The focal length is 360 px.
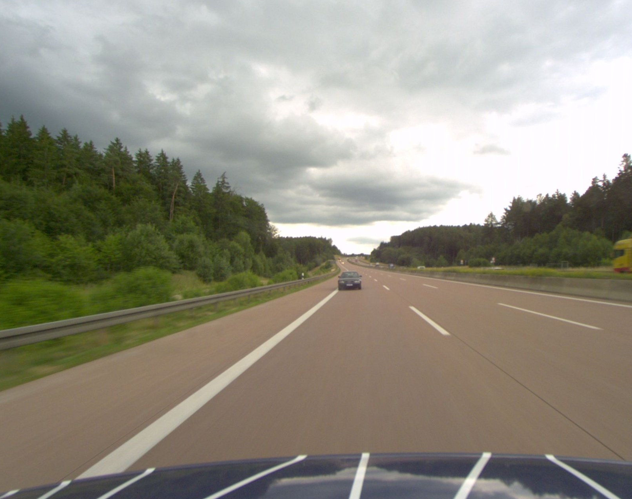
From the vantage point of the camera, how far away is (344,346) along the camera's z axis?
25.1 ft

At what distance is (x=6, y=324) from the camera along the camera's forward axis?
9559 millimetres

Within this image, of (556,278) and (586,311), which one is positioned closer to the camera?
(586,311)

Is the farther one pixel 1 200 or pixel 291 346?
pixel 1 200

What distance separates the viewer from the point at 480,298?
16581 mm

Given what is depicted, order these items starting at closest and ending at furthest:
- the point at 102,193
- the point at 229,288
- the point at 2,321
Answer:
1. the point at 2,321
2. the point at 229,288
3. the point at 102,193

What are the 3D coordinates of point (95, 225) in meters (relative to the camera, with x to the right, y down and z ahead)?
(-31.69, -3.34, 58.92)

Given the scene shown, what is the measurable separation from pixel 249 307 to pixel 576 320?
12429 millimetres

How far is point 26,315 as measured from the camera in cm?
981

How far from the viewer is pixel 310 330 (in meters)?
9.92

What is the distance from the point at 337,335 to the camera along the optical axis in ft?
29.1

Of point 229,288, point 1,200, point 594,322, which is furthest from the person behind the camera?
point 1,200

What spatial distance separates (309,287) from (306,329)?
22.1m

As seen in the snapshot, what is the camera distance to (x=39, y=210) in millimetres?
52717

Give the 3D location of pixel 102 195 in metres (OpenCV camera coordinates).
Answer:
(-35.88, -9.03, 69.16)

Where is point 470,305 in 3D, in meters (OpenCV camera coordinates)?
(6.35, 2.28, 13.62)

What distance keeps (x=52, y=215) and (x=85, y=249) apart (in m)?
8.80

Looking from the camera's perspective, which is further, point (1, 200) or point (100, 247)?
point (100, 247)

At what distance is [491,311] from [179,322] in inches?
407

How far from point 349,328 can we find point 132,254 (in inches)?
2026

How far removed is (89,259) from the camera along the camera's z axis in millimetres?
50742

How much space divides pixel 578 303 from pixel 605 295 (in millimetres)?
1664

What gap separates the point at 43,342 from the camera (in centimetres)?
683
